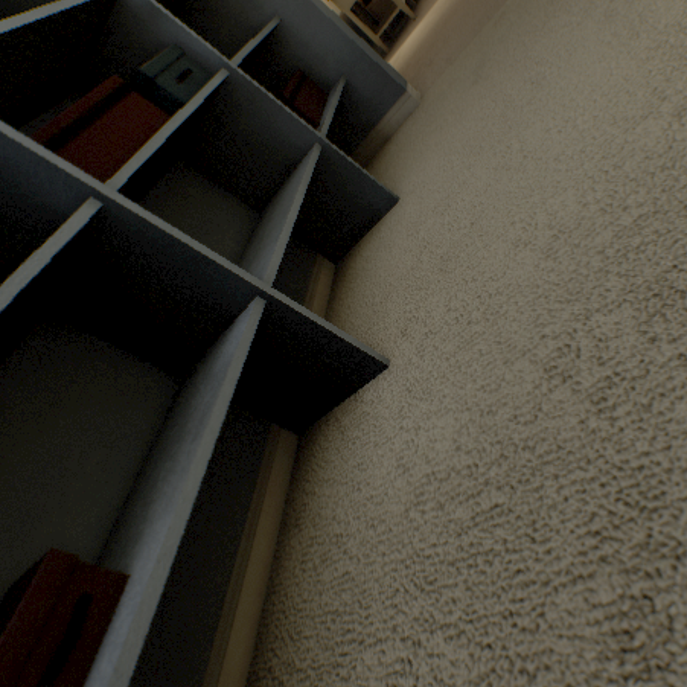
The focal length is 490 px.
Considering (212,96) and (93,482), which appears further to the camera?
(212,96)

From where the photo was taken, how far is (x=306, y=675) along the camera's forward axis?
79cm

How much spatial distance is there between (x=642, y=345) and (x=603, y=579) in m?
0.26

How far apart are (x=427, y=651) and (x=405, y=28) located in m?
3.87

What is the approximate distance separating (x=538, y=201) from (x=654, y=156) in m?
0.23

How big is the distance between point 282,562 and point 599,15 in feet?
4.61

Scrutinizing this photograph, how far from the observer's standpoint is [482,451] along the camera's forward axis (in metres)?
0.70

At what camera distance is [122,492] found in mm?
962

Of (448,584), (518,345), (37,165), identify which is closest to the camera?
(448,584)

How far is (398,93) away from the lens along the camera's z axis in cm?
194

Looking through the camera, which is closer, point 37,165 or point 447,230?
point 37,165

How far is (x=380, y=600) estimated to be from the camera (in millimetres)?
730

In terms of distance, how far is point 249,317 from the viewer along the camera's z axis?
2.98ft

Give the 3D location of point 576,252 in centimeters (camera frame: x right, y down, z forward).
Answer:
(37, -15, 72)

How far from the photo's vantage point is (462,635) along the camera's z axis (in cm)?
58

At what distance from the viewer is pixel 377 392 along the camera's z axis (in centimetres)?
104

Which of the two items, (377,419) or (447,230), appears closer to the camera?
(377,419)

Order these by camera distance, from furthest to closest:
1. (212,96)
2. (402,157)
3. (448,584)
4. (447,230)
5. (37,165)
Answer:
(402,157) > (212,96) > (447,230) > (37,165) > (448,584)

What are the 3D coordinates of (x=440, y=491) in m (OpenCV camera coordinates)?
(0.15, 0.22, 0.73)

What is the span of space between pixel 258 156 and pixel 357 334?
2.18 ft

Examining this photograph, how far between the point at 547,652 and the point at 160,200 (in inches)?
53.6

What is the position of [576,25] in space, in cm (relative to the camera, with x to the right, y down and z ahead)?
(59, -80, 112)

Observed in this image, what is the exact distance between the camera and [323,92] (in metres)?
1.91
